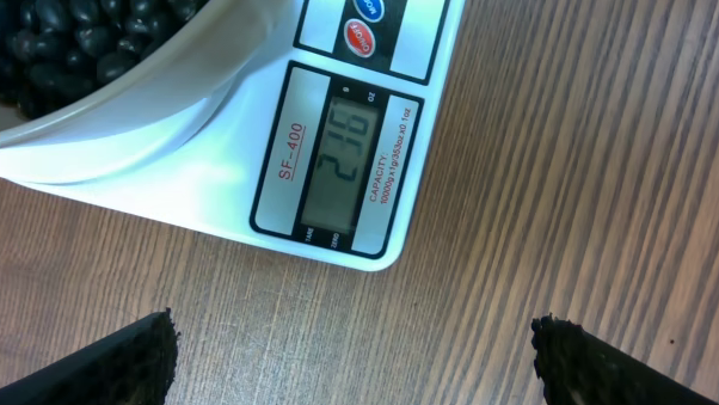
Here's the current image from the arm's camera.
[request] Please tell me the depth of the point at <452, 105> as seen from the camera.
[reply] The camera is 17.1 centimeters from the point at <452, 105>.
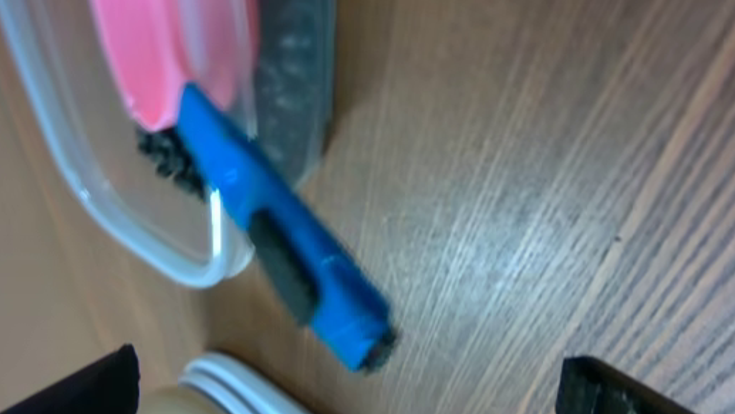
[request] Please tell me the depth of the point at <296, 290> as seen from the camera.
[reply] The camera is 10.7 centimeters from the point at <296, 290>.
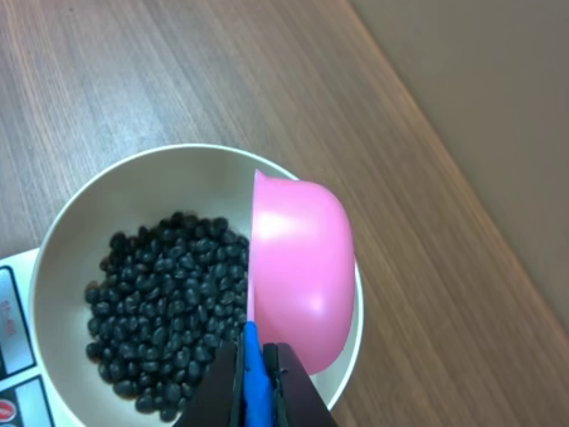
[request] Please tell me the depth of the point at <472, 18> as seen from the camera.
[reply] The camera is 38.4 centimeters from the point at <472, 18>.
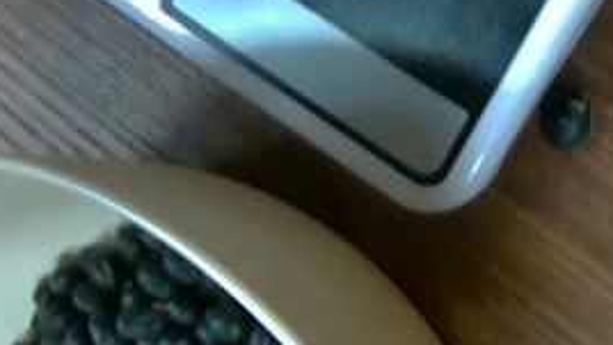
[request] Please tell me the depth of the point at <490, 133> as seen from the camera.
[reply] The camera is 12.6 centimeters from the point at <490, 133>.
